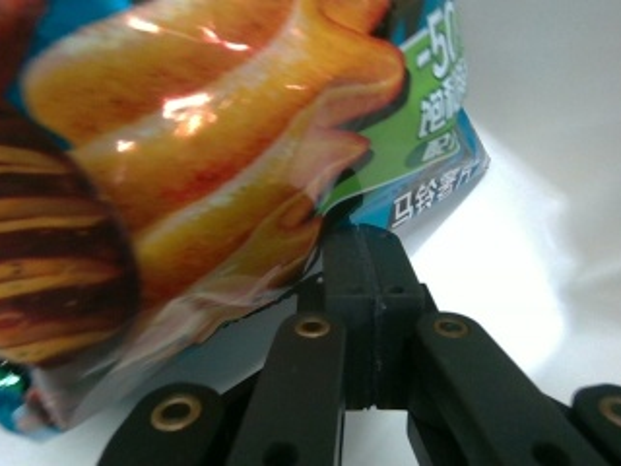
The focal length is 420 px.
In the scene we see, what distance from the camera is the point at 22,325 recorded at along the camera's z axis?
66mm

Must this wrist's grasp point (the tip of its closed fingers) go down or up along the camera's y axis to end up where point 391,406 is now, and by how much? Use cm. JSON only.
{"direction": "down", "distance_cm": 2.7}

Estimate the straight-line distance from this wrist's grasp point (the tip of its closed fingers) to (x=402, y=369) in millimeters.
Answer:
37

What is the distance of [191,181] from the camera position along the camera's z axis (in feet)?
0.289

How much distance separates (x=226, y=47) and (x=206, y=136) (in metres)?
0.019

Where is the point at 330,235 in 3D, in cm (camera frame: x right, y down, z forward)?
(0.5, 0.1, 11.3)

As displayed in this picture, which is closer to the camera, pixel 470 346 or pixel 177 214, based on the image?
pixel 470 346

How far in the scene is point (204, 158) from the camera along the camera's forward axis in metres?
0.088

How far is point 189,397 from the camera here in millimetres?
61

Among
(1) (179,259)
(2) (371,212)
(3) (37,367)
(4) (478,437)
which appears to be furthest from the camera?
(2) (371,212)

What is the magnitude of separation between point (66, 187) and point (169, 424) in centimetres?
3.8

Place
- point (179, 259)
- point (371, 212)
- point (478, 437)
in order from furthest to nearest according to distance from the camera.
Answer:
point (371, 212), point (179, 259), point (478, 437)

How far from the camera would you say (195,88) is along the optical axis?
0.246ft

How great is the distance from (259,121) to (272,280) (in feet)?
0.120

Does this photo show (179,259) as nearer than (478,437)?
No

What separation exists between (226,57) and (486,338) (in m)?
0.068

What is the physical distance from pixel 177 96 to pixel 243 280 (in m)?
0.039

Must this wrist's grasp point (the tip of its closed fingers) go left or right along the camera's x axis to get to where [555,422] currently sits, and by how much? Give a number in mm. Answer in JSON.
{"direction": "right", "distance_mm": 19}

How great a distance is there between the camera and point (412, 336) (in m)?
0.075

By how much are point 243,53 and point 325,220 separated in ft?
0.137

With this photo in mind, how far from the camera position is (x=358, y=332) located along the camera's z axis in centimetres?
8.2

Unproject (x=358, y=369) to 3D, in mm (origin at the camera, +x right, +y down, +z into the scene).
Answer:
(9, 27, 83)

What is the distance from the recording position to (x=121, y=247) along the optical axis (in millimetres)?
79

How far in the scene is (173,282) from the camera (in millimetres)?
94

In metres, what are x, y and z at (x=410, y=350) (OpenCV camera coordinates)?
(0.019, 0.023, 0.082)

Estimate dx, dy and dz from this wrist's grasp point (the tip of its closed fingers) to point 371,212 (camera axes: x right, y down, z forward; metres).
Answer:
(0.007, -0.014, 0.013)

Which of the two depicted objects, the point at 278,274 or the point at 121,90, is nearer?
the point at 121,90
